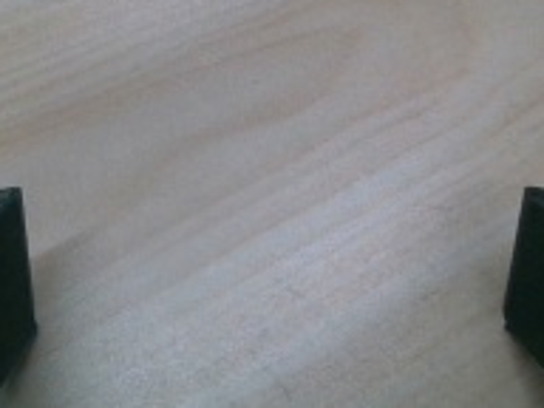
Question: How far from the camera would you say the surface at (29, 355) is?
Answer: 0.100m, roughly.

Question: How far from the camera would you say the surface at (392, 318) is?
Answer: 0.109m, roughly.

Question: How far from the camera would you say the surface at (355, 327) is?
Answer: 0.107m, roughly.

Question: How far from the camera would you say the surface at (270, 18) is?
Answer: 0.137m, roughly.

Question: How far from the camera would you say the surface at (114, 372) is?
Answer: 0.100m, roughly.

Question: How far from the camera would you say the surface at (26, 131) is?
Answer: 0.118m, roughly.

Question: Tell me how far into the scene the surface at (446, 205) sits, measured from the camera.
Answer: Maybe 0.120m.

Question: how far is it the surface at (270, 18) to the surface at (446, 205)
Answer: About 0.056m apart.

